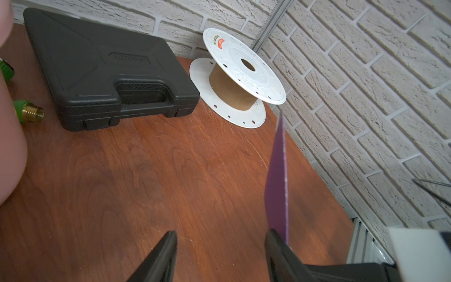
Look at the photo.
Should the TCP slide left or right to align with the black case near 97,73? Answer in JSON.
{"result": "left"}
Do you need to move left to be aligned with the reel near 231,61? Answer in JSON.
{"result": false}
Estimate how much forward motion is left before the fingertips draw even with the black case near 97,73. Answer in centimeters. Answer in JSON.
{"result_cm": 19.5}
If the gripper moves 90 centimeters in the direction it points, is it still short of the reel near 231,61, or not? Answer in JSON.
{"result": false}
